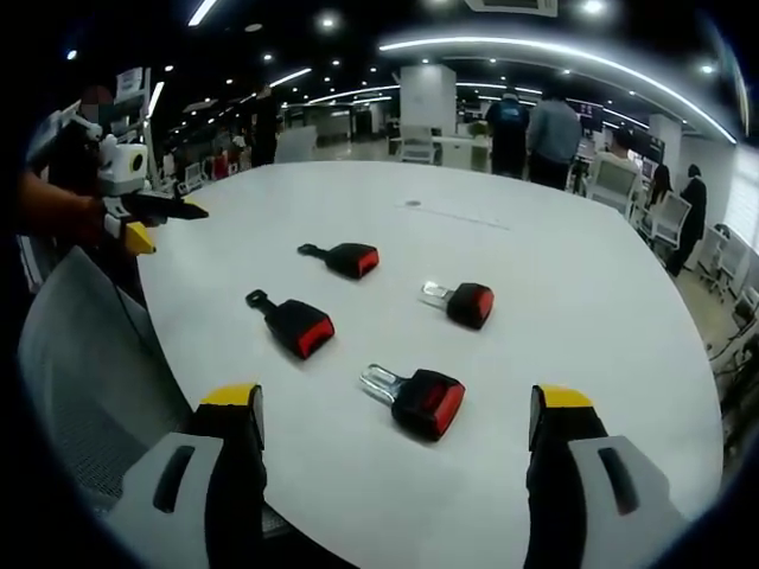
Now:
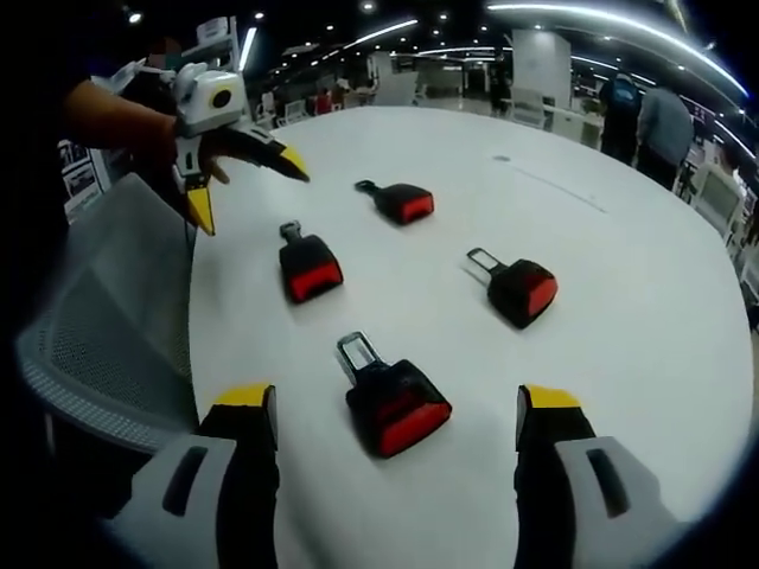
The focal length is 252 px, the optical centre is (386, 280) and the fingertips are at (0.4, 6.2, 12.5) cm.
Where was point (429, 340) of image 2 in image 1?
[419, 355]
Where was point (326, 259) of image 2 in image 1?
[318, 316]
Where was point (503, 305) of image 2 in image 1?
[461, 318]
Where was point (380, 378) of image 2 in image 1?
[410, 385]
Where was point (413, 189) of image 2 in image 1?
[357, 246]
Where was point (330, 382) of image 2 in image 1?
[365, 408]
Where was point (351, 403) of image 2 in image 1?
[396, 411]
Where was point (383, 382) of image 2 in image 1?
[415, 386]
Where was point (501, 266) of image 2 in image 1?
[450, 292]
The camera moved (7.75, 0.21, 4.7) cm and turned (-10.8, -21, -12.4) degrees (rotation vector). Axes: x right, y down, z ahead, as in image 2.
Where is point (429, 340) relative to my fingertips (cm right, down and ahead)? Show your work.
In image 1: (419, 355)
Lens distortion: small
Without the rotation = (419, 355) rotated by (10.8, 21, 12.4) degrees = (504, 327)
Shift in x = 504 - 429 = 75 px
Pixels from centre = 504 - 386 = 118 px
Depth = (focal length · move right - pixels from centre · move ahead) / shift = (252 · 7.75 - 118 · 4.7) / 75 = (1953 - 554.6) / 75 = 1398.4 / 75 = 18.6 cm
Right of the camera ≈ 3.3 cm
Down from the camera ≈ 4.6 cm
From the fingertips = (right, down, depth) - fingertips = (3.3, 4.6, 18.6) - (0.4, 6.2, 12.5) = (2.9, -1.6, 6.1) cm
Would closing now pinch that exact spot? no
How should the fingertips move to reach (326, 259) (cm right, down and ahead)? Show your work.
In image 1: (318, 316)
Lens distortion: small
Without the rotation = (318, 316) rotated by (10.8, 21, 12.4) degrees = (411, 263)
Shift in x = 411 - 326 = 85 px
Pixels from centre = 411 - 386 = 25 px
Depth = (focal length · move right - pixels from centre · move ahead) / shift = (252 · 7.75 - 25 · 4.7) / 85 = (1953 - 117.5) / 85 = 1835.5 / 85 = 21.6 cm
Right of the camera = (x - centre x) · depth / focal length = (326 - 386) · 21.6 / 252 = -5.1 cm
Down from the camera = (y - centre y) · depth / focal length = (259 - 280) · 21.6 / 252 = -1.8 cm
From the fingertips = (right, down, depth) - fingertips = (-5.1, -1.8, 21.6) - (0.4, 6.2, 12.5) = (-5.5, -8.0, 9.1) cm
Would closing now pinch that exact spot? no
